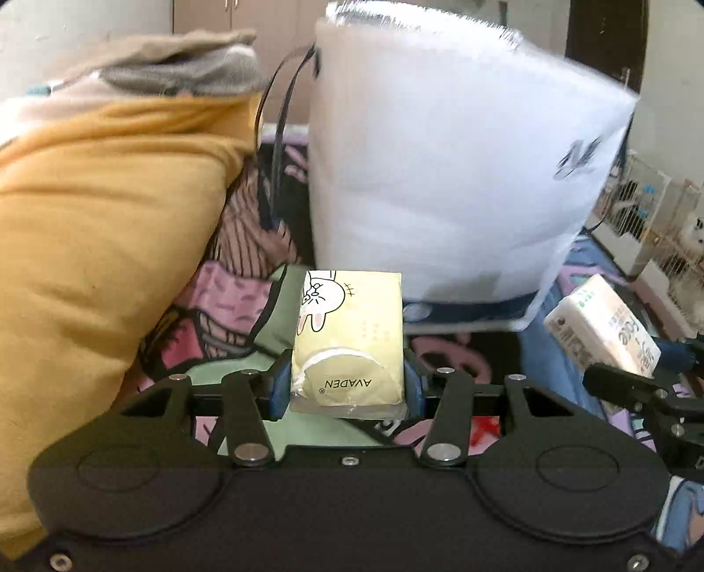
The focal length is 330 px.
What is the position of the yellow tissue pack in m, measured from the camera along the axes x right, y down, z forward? (0.000, 0.026, 0.131)
